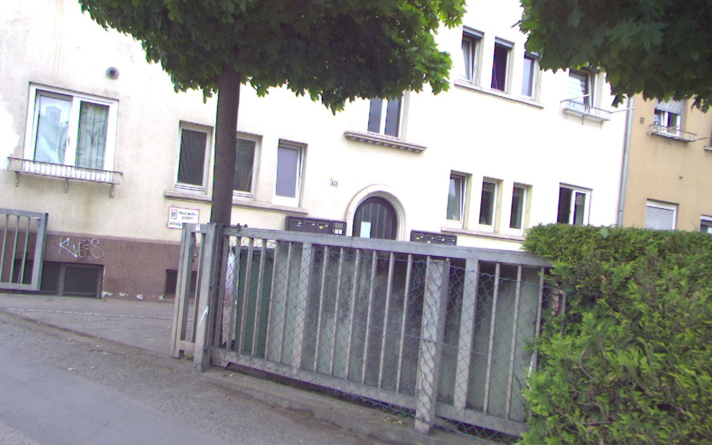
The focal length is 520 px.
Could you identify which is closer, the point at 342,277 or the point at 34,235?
the point at 342,277

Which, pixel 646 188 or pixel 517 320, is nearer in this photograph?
pixel 517 320

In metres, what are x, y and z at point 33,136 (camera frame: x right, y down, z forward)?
(-4.83, -1.24, 7.70)

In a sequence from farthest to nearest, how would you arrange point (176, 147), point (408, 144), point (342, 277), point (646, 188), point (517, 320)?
point (646, 188) > point (408, 144) > point (176, 147) > point (342, 277) > point (517, 320)

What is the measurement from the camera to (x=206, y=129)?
887 cm

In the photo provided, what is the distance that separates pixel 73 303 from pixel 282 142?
4263mm

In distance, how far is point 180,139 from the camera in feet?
28.5

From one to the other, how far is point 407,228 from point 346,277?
6.56 m

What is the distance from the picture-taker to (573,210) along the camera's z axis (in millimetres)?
12536

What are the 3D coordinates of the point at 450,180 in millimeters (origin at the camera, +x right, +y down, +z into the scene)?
(1978, -830, 10861)

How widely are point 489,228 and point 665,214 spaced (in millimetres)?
5714

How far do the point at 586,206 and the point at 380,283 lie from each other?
34.2ft

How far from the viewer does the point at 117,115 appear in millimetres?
8143

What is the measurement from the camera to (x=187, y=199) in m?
8.56

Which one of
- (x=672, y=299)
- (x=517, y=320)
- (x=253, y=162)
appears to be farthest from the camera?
(x=253, y=162)

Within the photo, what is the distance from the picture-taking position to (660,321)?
2678mm

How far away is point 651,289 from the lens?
272cm

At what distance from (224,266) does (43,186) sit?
4.90 meters

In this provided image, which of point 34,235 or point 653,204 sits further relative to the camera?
point 653,204

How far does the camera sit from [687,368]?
101 inches

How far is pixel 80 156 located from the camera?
26.3ft

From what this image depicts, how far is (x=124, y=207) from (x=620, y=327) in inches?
293

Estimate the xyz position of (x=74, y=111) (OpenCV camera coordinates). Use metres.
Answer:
(-4.31, -1.62, 7.88)
